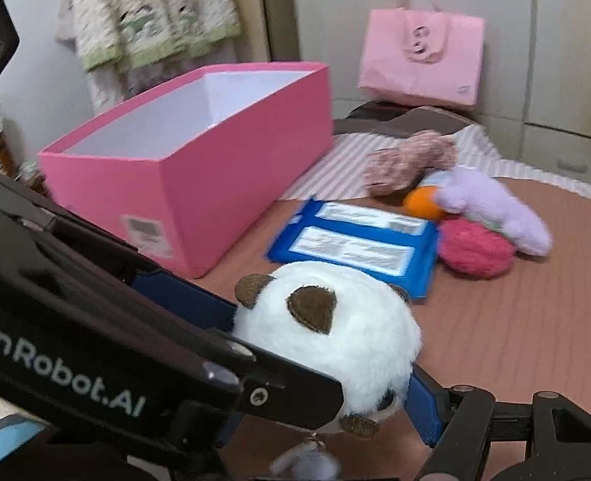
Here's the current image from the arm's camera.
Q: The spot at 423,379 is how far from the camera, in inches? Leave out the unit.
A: 4.6
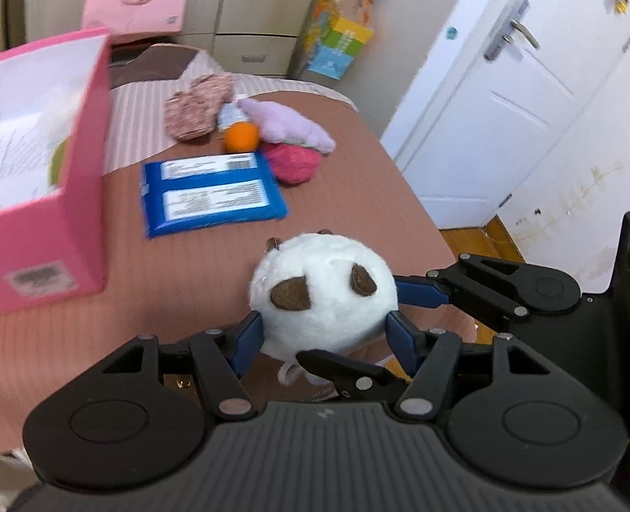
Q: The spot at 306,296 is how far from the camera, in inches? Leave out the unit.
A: 5.5
